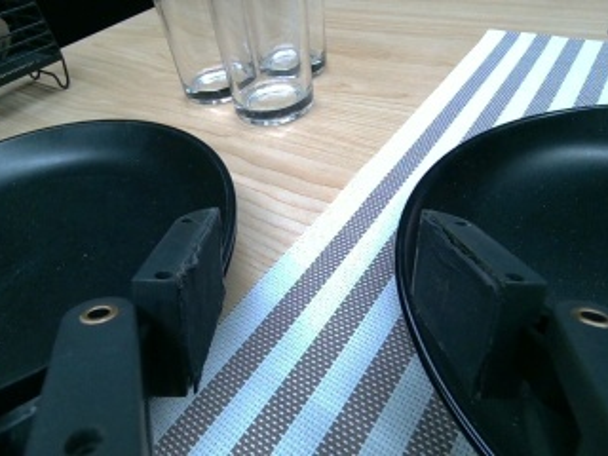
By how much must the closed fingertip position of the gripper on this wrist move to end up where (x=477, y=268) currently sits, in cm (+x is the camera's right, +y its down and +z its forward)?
(2.9, 0.1, -3.4)

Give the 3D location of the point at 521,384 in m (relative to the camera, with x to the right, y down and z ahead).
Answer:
(0.040, 0.029, 0.078)

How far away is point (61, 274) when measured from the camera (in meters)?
0.175

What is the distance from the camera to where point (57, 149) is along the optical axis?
23.6 centimetres

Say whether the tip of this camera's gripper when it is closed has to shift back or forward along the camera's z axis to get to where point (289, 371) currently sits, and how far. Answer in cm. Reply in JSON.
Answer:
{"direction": "forward", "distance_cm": 3.7}

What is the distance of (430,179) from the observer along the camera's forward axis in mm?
177

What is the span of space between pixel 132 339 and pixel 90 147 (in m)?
0.209

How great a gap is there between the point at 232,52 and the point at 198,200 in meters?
0.113

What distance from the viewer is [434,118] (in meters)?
0.264

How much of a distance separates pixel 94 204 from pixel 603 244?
0.232 m

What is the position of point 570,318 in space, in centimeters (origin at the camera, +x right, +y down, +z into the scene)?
(4.4, 1.5, 6.9)

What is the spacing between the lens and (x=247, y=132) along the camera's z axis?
28.1 cm

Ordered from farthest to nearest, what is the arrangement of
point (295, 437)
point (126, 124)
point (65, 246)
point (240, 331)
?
point (126, 124) → point (65, 246) → point (240, 331) → point (295, 437)

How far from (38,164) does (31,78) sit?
0.251 metres

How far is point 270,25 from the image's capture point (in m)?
0.239

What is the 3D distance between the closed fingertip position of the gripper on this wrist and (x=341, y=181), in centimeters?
12.2

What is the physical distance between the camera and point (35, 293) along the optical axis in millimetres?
169

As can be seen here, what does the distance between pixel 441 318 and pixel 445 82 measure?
0.252 m

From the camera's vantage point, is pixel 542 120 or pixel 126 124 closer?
pixel 542 120

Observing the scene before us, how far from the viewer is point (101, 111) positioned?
336 millimetres

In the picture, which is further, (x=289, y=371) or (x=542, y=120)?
(x=542, y=120)

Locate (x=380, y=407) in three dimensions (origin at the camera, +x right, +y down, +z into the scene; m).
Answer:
(0.025, 0.060, 0.138)

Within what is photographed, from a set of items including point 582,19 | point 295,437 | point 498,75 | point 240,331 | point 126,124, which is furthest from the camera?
point 582,19

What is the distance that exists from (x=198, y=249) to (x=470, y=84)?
269mm

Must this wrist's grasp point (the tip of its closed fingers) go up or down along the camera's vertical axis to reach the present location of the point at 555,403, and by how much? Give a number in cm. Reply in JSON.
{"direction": "down", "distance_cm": 2.1}

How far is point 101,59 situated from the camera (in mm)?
430

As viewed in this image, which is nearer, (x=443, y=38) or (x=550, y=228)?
(x=550, y=228)
